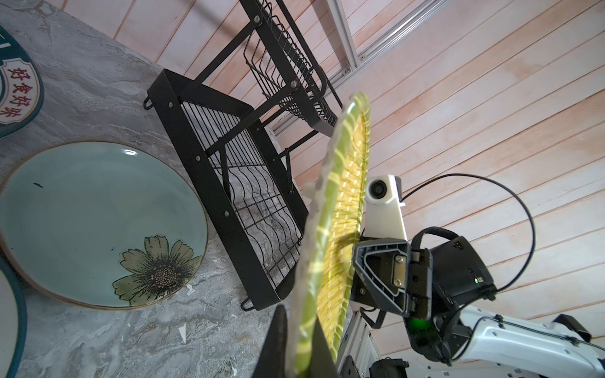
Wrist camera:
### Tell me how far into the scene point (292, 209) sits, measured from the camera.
Approx. 23.5 inches.

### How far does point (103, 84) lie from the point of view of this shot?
Approx. 12.9 inches.

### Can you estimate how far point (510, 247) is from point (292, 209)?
Approx. 24.8 inches.

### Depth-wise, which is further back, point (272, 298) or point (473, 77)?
Point (473, 77).

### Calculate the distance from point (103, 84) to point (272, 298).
Approx. 15.9 inches.

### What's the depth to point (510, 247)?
Approx. 23.9 inches.

